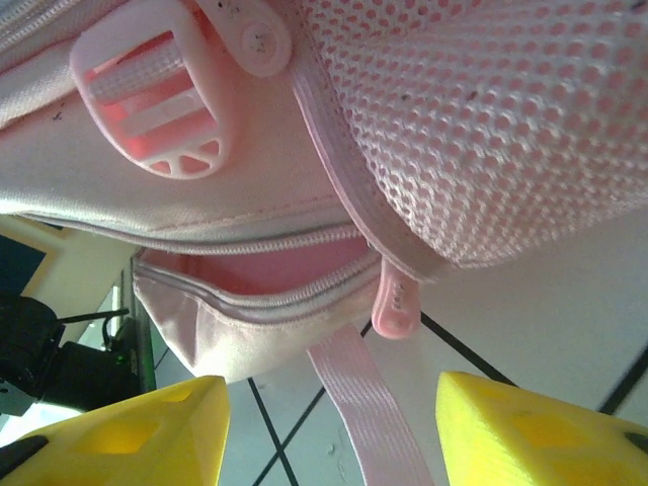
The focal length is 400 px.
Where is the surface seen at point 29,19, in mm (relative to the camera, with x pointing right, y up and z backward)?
(-70, 54, -94)

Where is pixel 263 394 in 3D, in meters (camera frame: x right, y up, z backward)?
(-0.036, -0.088, -0.238)

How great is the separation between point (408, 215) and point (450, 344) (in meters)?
0.096

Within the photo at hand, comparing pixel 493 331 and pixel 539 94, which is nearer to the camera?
pixel 539 94

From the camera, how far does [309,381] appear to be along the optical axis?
215 mm

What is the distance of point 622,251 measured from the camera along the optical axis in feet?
0.429

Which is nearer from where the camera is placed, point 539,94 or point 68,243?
point 539,94

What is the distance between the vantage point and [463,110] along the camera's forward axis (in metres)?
0.072

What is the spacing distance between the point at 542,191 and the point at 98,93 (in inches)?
3.88

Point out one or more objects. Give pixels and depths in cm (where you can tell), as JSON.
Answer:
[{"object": "zip pocket", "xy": [253, 273]}, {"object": "pink buckle", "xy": [152, 91], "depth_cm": 9.6}, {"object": "mesh pocket", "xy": [486, 122]}, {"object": "pink strap", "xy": [354, 395]}]

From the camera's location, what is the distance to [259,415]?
232mm

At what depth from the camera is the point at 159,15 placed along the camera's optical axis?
3.40 inches

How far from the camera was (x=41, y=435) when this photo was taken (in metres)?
0.065

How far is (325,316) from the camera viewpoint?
13.7 centimetres

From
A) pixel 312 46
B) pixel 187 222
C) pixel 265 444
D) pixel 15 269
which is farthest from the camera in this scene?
pixel 15 269

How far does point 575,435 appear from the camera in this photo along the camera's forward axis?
65 millimetres

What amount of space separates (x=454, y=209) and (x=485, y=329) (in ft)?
0.303
